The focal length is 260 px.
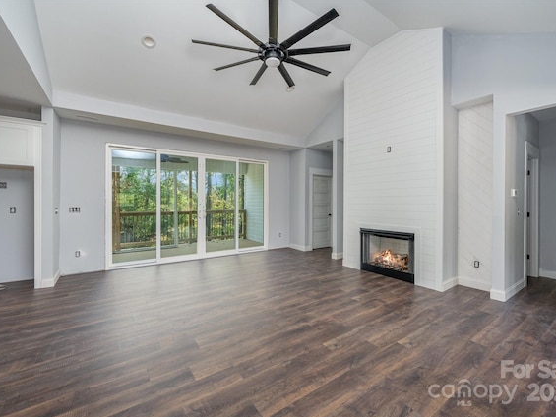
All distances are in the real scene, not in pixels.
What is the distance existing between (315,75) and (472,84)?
8.26ft

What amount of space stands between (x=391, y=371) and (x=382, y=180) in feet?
10.4

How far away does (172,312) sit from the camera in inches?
122

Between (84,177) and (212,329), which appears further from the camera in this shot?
(84,177)

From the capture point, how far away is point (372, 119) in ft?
15.1

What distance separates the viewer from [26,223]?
4.37m

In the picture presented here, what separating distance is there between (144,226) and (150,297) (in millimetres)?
2253

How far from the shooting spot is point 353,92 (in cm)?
492

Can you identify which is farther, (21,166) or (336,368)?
(21,166)

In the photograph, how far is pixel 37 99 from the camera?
3864 mm

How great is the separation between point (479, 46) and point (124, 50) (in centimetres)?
495

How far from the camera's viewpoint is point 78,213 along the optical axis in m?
4.81

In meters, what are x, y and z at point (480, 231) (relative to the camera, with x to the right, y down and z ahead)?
(2.97, 0.34, 3.76)

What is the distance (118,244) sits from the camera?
5240 mm

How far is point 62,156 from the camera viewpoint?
4.70 metres

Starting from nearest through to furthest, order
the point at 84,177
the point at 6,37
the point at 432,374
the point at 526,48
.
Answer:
the point at 432,374, the point at 6,37, the point at 526,48, the point at 84,177

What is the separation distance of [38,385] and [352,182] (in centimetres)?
471

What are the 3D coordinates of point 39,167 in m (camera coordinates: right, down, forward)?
(-3.47, -0.60, 4.00)

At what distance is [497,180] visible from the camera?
3.35 metres

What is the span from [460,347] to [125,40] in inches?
207

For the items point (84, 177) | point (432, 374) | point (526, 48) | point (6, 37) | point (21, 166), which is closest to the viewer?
point (432, 374)

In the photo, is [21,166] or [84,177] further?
[84,177]

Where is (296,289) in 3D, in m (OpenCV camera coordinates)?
(0.28, 1.18, 3.84)
